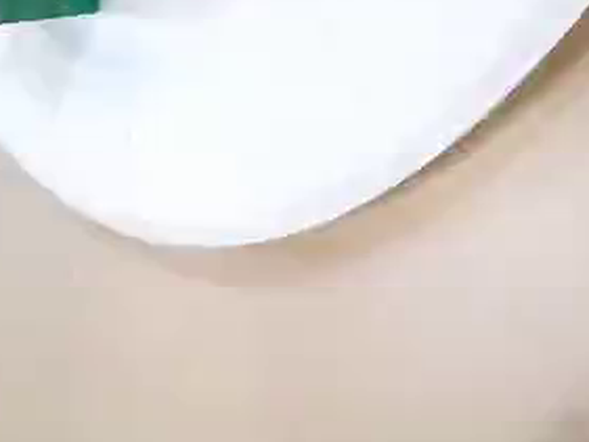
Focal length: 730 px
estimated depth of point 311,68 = 4.5 inches
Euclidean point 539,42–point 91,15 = 3.2 inches
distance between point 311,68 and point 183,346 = 2.8 inches
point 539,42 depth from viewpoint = 3.8 inches
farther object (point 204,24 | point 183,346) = point 183,346
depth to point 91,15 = 5.4 inches
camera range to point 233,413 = 6.0 inches
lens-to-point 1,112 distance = 6.0 inches
